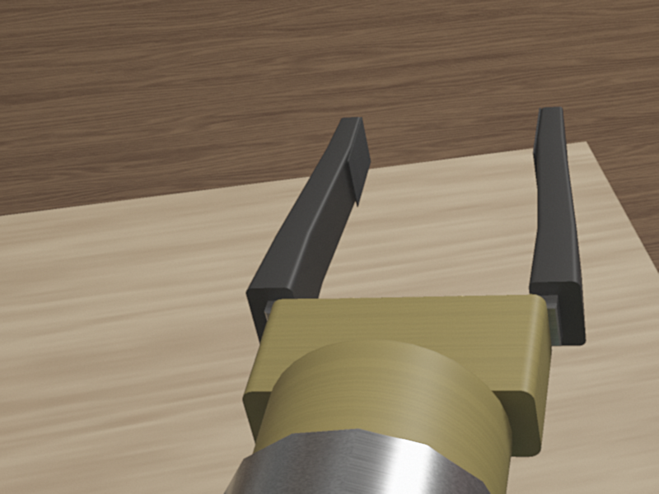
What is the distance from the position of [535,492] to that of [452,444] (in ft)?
1.30

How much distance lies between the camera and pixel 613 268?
0.89 metres

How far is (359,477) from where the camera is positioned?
376mm

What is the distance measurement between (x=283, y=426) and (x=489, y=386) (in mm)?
62

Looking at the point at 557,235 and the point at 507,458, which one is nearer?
the point at 507,458

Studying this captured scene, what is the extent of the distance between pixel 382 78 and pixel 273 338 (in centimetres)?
186.1

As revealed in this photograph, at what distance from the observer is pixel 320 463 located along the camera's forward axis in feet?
1.25

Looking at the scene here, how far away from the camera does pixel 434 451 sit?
0.39 m

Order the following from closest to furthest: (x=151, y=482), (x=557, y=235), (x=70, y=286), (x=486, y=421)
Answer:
1. (x=486, y=421)
2. (x=557, y=235)
3. (x=151, y=482)
4. (x=70, y=286)

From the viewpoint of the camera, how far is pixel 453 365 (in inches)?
16.49

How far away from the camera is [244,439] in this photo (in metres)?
0.78

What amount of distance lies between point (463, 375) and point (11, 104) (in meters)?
1.82

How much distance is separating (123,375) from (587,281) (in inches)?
10.77

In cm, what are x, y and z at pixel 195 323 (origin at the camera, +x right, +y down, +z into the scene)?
(-7.1, 4.1, 81.8)

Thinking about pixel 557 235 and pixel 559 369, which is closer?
pixel 557 235

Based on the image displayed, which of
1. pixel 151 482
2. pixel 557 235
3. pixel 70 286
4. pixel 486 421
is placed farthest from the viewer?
pixel 70 286

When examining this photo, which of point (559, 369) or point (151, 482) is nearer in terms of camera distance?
point (151, 482)

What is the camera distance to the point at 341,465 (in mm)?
379

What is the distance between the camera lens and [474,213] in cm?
90.1

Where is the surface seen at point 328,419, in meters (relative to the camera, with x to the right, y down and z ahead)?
(0.000, 0.045, 0.399)

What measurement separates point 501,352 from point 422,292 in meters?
0.41

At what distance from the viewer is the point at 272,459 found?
1.284ft

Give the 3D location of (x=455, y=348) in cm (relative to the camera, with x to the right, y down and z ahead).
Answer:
(3.7, 3.0, 44.5)
